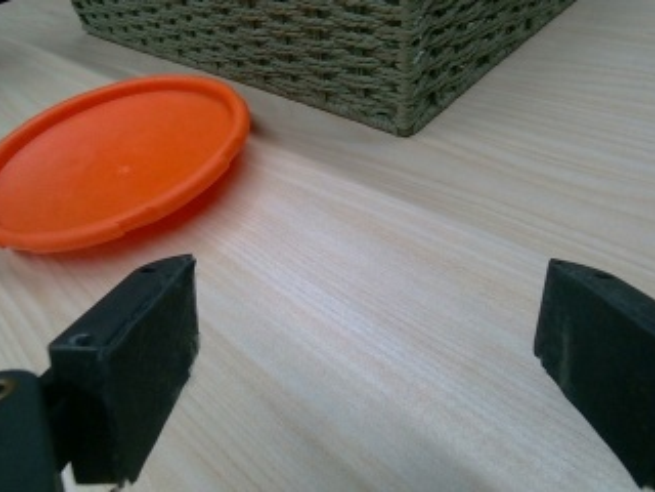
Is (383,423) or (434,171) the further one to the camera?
(434,171)

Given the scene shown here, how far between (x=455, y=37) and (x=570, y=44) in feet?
0.359

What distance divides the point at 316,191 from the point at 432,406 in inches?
4.66

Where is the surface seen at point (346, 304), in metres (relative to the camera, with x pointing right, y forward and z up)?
(0.007, 0.172, -0.023)

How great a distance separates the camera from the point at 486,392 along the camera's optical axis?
0.142 m

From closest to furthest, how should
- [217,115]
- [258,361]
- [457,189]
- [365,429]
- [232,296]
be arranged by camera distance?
[365,429]
[258,361]
[232,296]
[457,189]
[217,115]

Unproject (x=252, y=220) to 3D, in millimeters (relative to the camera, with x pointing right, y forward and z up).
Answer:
(-36, 213, 12)

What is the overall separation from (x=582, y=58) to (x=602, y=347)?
0.266 metres

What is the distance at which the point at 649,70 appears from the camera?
25.9 cm

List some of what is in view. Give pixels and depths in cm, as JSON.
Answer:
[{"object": "plate", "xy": [109, 162], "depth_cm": 25.6}, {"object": "basket", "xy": [340, 48], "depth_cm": 23.5}]

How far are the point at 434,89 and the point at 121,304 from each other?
21.5cm

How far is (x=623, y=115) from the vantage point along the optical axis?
23.3 cm

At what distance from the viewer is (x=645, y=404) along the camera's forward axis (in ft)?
0.227

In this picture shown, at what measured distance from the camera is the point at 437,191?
21.0 centimetres

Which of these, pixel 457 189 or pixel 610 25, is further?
pixel 610 25

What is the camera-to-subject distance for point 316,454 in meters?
0.135

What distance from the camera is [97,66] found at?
37.3 centimetres

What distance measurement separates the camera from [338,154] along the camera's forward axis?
240 mm
